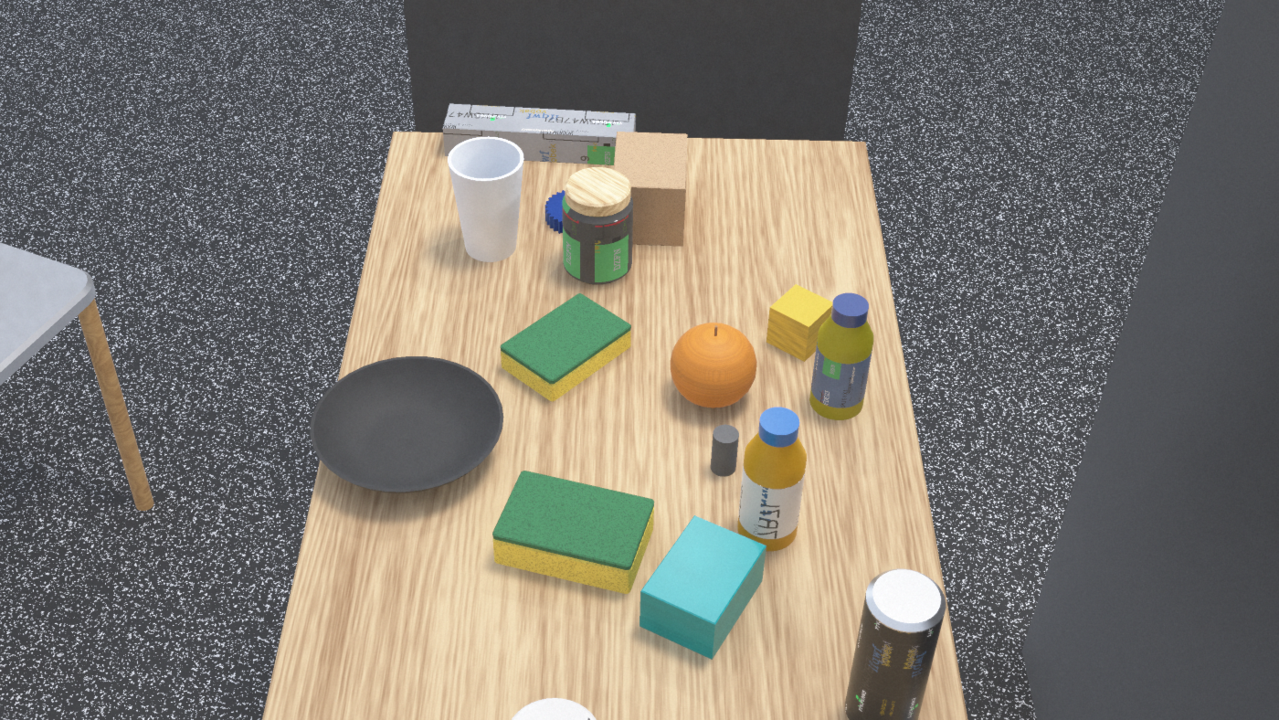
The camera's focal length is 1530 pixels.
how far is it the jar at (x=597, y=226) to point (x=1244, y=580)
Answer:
Roughly 0.70 m.
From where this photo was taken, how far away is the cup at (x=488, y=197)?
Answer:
Roughly 1.41 m.
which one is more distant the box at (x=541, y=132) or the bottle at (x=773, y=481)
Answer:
The box.
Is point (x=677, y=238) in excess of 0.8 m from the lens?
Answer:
Yes.
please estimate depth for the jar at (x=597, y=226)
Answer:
Roughly 1.40 m.
